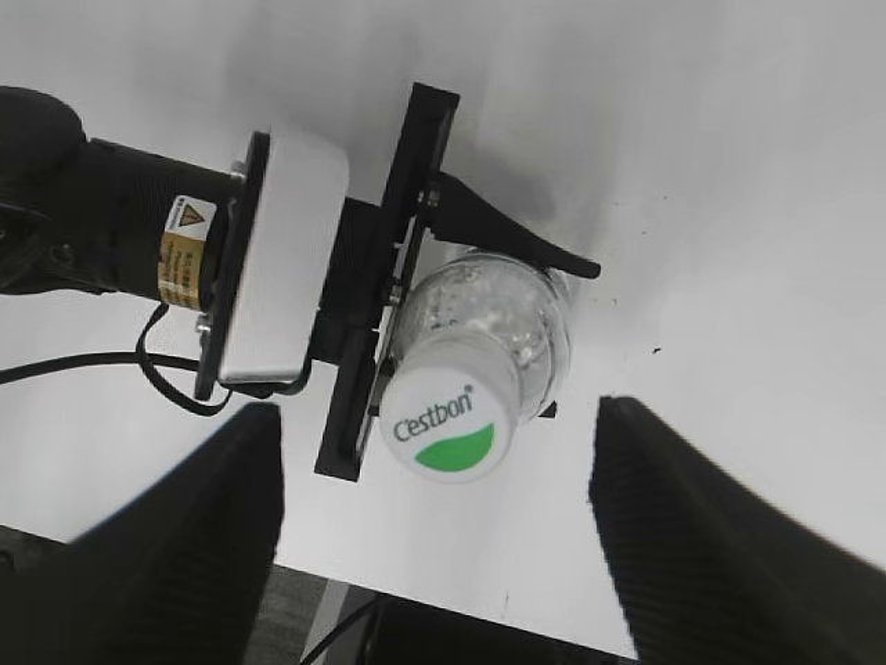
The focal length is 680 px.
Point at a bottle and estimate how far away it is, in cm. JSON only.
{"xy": [481, 338], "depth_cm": 16.4}
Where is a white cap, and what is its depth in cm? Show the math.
Position in the image: (450, 402)
Edges: (427, 477), (476, 331)
Size in pixels = √((476 - 427)² + (477 - 331)²) = 154 px
Physical size ≈ 3.6 cm
Distance = focal length · physical size / size in pixels = 680 · 3.6 / 154 = 15.9 cm
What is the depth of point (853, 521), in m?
0.31
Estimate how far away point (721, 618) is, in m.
0.07
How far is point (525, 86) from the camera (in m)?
0.31
